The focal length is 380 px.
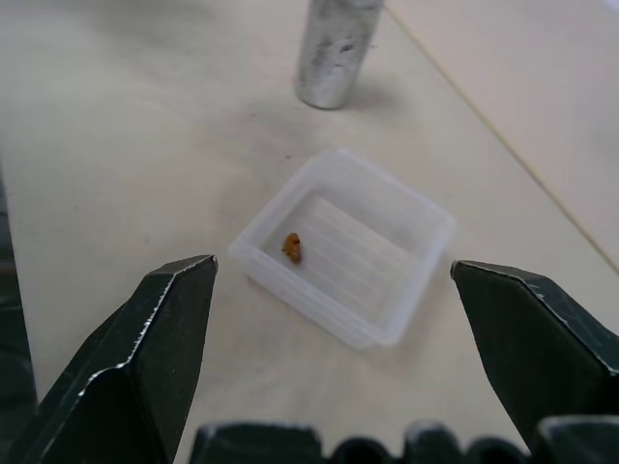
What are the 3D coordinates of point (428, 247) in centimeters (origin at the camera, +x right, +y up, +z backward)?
(8.6, -1.2, -27.0)

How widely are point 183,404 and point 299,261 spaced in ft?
0.555

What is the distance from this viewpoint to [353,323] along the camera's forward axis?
0.736 ft

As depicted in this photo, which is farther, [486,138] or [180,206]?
[486,138]

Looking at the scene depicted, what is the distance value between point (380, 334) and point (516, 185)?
7.68 inches

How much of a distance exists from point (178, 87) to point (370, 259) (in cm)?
20.2

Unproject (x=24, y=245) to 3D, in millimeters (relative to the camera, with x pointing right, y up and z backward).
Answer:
(-158, -8, -213)

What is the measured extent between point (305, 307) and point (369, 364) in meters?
0.049

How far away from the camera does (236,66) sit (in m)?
0.332

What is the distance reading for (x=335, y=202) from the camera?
0.903 feet

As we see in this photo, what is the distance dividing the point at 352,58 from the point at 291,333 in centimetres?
21.4

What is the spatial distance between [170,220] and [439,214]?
190 mm

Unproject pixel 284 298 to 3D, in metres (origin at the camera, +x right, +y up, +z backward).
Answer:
(-0.012, -0.040, -0.228)

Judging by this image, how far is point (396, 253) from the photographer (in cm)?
26.4

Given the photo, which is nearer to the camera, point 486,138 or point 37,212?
point 37,212

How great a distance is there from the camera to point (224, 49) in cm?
33.9

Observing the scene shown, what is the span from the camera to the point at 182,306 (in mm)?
75

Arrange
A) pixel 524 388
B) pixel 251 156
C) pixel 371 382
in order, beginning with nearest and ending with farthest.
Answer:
pixel 524 388, pixel 371 382, pixel 251 156

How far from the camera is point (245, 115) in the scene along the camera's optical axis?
0.304 meters

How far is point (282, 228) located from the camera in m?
0.254

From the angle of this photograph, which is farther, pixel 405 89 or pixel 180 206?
pixel 405 89

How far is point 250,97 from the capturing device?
31.6cm

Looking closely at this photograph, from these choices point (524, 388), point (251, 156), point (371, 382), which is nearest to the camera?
point (524, 388)
